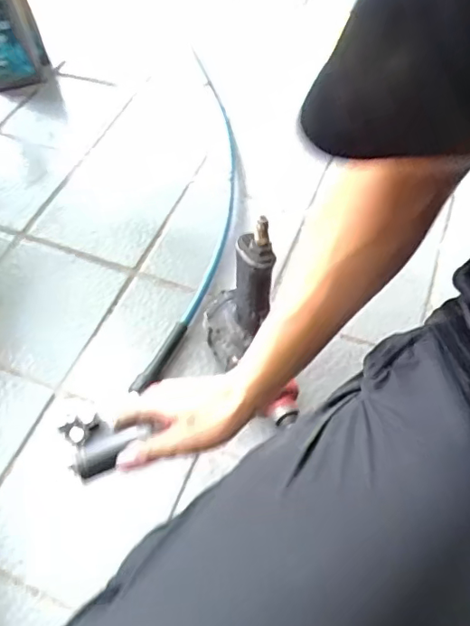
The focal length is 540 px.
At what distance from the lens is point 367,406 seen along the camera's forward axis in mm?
353

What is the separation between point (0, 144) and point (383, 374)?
2.937 ft

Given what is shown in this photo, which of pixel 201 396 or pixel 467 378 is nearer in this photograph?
pixel 467 378

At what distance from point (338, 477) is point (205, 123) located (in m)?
0.856

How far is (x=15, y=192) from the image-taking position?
920mm

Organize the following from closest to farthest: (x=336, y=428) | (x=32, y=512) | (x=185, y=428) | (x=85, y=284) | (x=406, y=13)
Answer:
(x=406, y=13) < (x=336, y=428) < (x=185, y=428) < (x=32, y=512) < (x=85, y=284)

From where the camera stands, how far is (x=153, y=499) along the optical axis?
0.624 m

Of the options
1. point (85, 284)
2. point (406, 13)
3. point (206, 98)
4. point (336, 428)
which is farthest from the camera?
point (206, 98)

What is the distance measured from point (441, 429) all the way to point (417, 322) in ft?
1.432

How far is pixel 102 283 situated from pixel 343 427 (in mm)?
535

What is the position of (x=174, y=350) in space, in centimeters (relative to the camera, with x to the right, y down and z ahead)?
(-8.0, 5.0, 71.2)

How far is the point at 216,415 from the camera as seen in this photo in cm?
43.3

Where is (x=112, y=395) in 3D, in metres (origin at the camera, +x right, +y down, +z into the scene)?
(-0.154, 0.103, 0.678)

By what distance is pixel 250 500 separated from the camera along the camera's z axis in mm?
301

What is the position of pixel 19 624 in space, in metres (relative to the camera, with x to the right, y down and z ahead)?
(-0.221, 0.319, 0.556)

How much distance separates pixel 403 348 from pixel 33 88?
1.013m

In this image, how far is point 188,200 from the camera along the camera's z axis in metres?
0.888

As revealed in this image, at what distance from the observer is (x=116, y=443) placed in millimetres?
460

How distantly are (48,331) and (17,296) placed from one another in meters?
0.078

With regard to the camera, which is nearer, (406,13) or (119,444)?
(406,13)

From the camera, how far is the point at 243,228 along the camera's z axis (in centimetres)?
84.6

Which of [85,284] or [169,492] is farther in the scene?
[85,284]

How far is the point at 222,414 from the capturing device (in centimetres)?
43.2
